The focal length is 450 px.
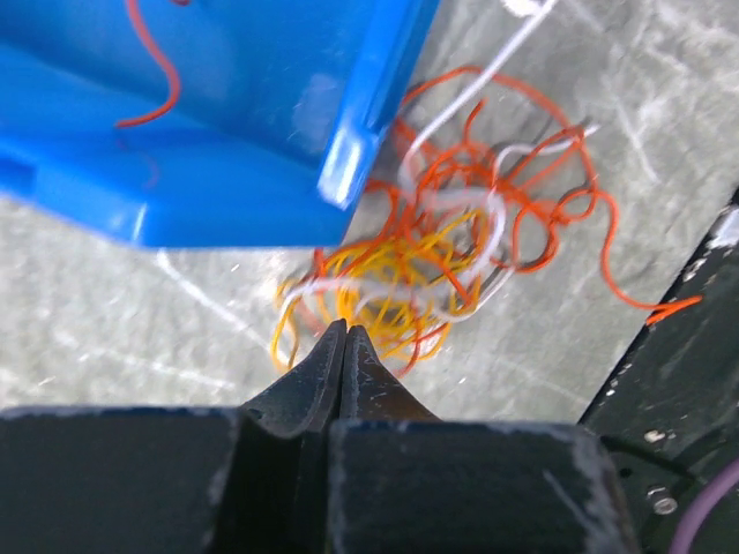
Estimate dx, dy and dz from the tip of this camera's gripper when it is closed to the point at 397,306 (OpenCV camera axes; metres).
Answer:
(0.020, -0.005, 0.061)

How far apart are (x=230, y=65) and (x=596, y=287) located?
0.186m

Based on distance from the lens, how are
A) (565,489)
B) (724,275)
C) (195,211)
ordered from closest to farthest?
1. (565,489)
2. (195,211)
3. (724,275)

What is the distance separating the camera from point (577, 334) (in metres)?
0.212

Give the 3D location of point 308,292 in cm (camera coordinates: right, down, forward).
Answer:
(-2.8, 0.6, 21.6)

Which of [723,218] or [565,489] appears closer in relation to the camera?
[565,489]

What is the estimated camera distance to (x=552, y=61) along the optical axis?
17.7 centimetres

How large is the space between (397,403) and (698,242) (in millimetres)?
181

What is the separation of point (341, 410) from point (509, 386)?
0.163m

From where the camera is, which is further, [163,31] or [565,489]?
[163,31]

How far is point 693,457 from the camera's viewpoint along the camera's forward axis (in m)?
0.223

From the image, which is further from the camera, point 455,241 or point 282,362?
point 282,362

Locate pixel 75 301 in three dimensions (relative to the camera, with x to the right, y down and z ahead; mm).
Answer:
(-149, 11, 228)

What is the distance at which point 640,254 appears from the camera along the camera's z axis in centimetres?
19.8

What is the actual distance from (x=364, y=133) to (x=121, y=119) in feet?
0.278

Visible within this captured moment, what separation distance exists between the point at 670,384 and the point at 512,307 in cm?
8.6

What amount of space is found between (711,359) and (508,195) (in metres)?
0.124

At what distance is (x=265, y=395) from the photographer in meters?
0.088

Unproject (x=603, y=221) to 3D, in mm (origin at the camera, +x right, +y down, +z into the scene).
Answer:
(102, -26, 195)

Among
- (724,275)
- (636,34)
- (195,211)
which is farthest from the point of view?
(724,275)

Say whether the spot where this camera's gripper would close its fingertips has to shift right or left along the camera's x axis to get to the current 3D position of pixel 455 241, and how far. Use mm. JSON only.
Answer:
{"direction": "right", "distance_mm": 45}

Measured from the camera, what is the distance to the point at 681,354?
0.209 metres

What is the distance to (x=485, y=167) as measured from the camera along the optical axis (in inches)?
7.54

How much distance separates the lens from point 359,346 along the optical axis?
0.119 metres

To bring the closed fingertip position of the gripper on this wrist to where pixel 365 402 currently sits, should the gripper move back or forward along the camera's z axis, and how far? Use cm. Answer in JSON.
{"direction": "back", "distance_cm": 6.6}

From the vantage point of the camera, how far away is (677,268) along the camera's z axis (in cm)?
19.8

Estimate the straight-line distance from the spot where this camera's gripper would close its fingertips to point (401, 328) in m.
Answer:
0.069
